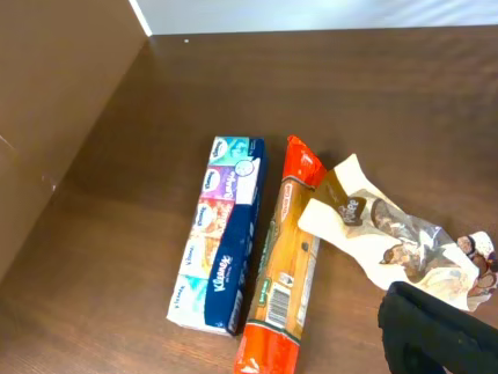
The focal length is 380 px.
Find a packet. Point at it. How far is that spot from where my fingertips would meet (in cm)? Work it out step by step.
Where the fingertips would meet: pixel (196, 304), depth ≈ 9.5 cm
Packet: pixel (270, 343), depth ≈ 38.0 cm
Forward = object depth − fingertip depth = 38.0 − 9.5 = 28.5 cm
Right of the fingertips ≈ 7.2 cm
Down from the fingertips ≈ 14.1 cm
Total distance = √(forward² + right² + down²) = √(28.5² + 7.2² + 14.1²) = 32.6 cm
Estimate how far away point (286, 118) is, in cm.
61.2
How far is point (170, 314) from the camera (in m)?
0.44
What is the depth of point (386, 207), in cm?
44.4
